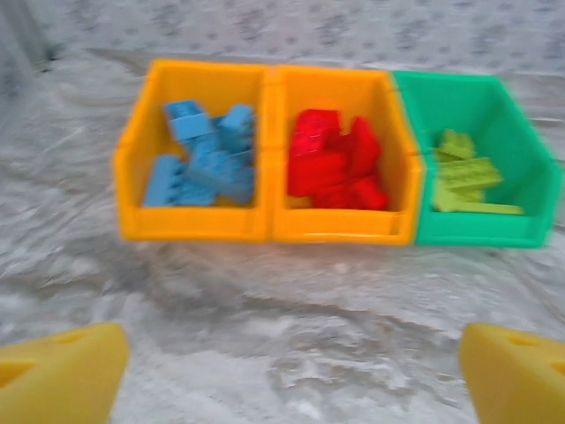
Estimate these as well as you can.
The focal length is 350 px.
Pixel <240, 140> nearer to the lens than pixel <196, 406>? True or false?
False

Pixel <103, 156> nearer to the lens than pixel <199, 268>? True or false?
False

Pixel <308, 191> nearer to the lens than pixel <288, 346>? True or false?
False

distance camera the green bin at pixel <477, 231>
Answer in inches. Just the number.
11.5

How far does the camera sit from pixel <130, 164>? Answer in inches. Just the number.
10.8

